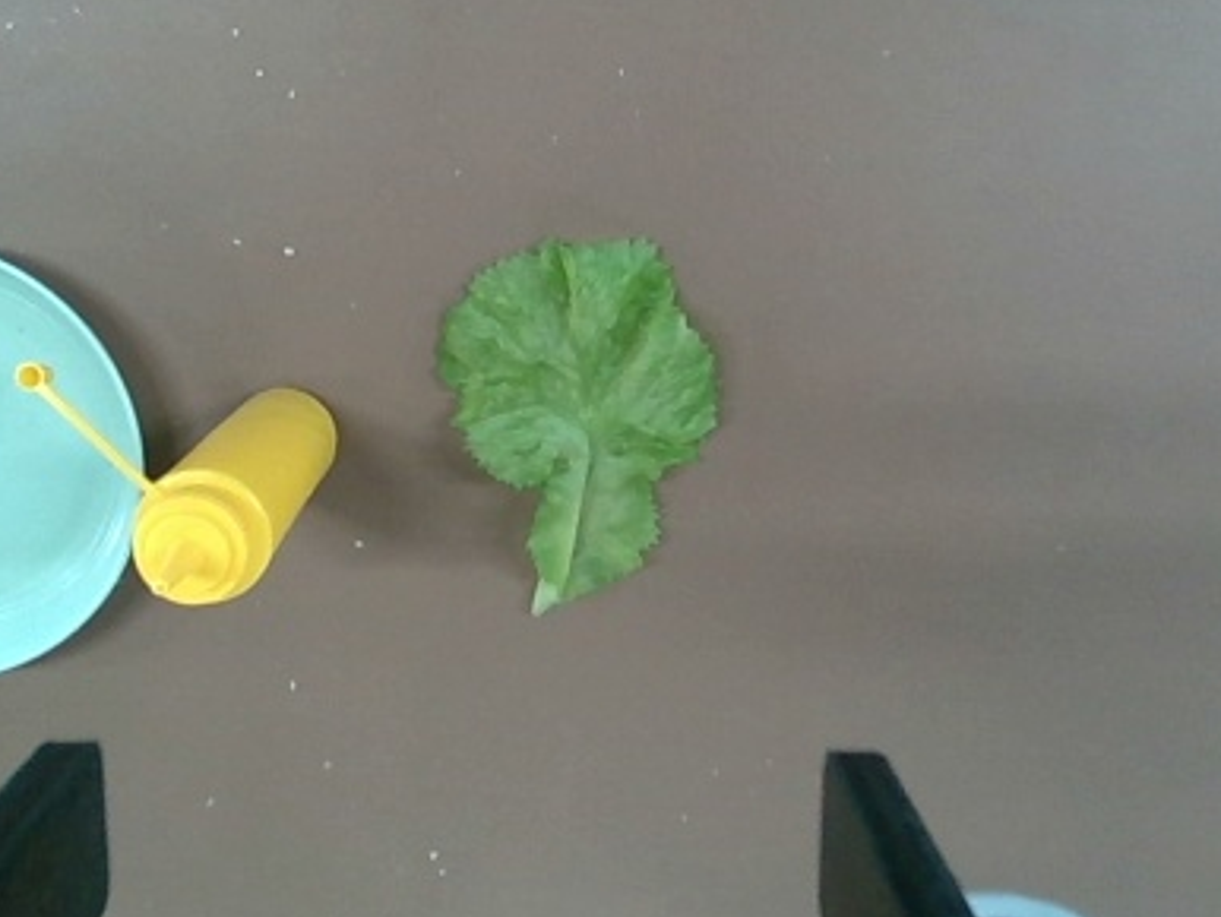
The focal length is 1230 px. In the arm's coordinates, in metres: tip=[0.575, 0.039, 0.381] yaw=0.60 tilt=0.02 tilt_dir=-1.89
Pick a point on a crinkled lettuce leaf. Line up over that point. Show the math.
Crinkled lettuce leaf: at (577, 390)
Going straight down, the gripper lands at: (533, 363)
Error right in the image ≈ 0.020 m
Error up in the image ≈ -0.012 m
Image right, in the arm's axes = (cos(yaw), sin(yaw)) = (cos(0.60), sin(0.60)) = (0.825, 0.565)
Image up, in the arm's axes = (-sin(yaw), cos(yaw)) = (-0.565, 0.825)
Move = error right × image right + error up × image up = 0.020 × (0.825, 0.565) + (-0.012) × (-0.565, 0.825) = (0.023, 0.001) m
Target = tip + move = (0.575, 0.039) + (0.023, 0.001) = (0.598, 0.040) m
Distance to move = √(0.023² + 0.001²) = 0.023 m
Lined up before the move (within 0.02 m)? 0.023 ≥ 0.02, so no
